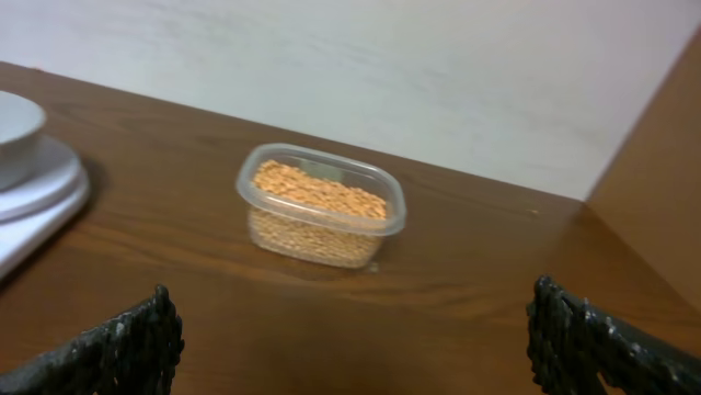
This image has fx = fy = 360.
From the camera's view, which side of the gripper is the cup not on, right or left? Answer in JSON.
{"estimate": "right"}
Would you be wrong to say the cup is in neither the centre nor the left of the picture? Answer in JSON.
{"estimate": "yes"}
